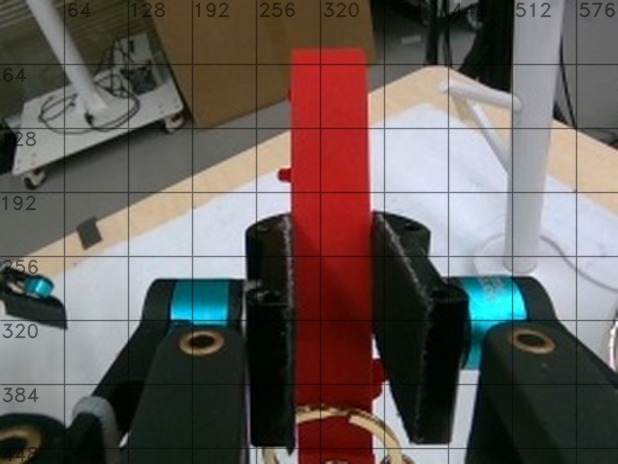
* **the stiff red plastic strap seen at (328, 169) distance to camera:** 11 centimeters
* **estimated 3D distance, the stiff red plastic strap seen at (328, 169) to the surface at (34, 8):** 210 centimeters
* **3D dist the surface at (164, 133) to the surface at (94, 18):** 72 centimeters
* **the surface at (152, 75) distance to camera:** 206 centimeters
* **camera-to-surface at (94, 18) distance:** 221 centimeters
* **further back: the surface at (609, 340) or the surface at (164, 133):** The surface at (164, 133)
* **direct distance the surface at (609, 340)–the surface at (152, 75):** 210 centimeters
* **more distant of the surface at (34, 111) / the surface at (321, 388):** The surface at (34, 111)
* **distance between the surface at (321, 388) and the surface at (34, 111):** 247 centimeters
